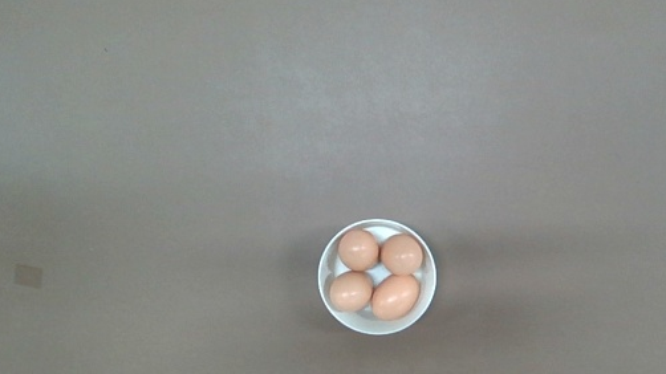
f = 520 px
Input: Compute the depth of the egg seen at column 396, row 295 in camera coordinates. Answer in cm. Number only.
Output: 51.6
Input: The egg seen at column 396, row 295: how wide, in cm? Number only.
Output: 5.5
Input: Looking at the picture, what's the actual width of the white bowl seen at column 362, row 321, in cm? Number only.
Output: 12.0
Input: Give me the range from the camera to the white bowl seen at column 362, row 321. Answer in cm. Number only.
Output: 53.5
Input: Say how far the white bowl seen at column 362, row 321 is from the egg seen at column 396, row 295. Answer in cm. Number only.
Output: 5.0
